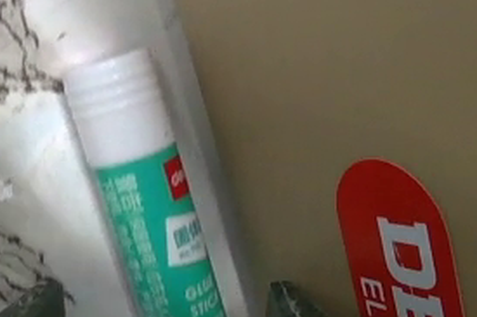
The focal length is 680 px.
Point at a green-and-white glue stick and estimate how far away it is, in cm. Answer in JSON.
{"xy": [150, 213], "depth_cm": 14.4}
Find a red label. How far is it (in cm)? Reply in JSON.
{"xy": [408, 276], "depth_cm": 11.2}
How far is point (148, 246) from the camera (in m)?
0.146
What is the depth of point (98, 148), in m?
0.143
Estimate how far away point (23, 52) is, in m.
0.147
